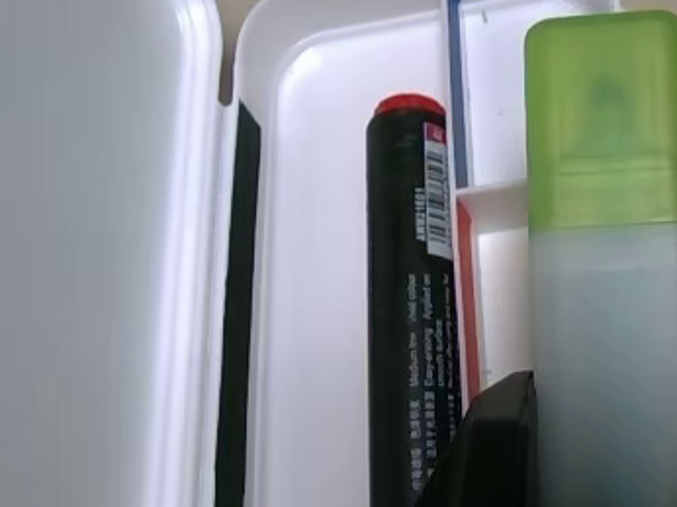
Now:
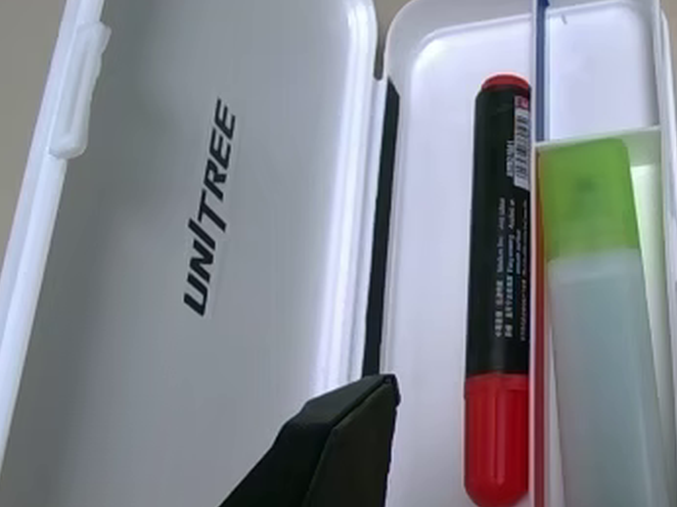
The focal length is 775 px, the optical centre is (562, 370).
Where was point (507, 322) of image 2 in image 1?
[429, 464]
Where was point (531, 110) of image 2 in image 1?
[447, 143]
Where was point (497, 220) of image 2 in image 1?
[407, 307]
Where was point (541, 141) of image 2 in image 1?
[463, 187]
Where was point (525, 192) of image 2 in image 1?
[445, 263]
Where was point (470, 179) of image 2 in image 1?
[365, 243]
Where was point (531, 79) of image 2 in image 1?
[444, 99]
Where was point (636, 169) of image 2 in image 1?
hidden
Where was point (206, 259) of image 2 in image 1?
out of view
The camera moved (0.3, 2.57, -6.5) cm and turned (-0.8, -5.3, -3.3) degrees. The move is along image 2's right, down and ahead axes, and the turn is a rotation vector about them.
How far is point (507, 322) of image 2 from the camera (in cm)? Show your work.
In image 1: (429, 464)
Lens distortion: small
With the camera's turn undone = (429, 464) rotated by (0.8, 5.3, 3.3) degrees = (497, 446)
Shift in y = 446 - 322 = 124 px
Pixels from centre = 446 - 370 = 76 px
Depth = (focal length · move down - pixels from centre · move ahead) / shift = (775 · 2.57 - 76 · (-6.5)) / 124 = (1991.75 - (-494)) / 124 = 2485.75 / 124 = 20.0 cm
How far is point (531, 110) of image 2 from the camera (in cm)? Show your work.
In image 1: (447, 143)
Lens distortion: small
With the camera's turn undone = (447, 143) rotated by (0.8, 5.3, 3.3) degrees = (533, 129)
Shift in y = 129 - 110 = 19 px
Pixels from centre = 129 - 370 = -241 px
Depth = (focal length · move down - pixels from centre · move ahead) / shift = (775 · 2.57 - (-241) · (-6.5)) / 19 = (1991.75 - 1566.5) / 19 = 425.25 / 19 = 22.4 cm
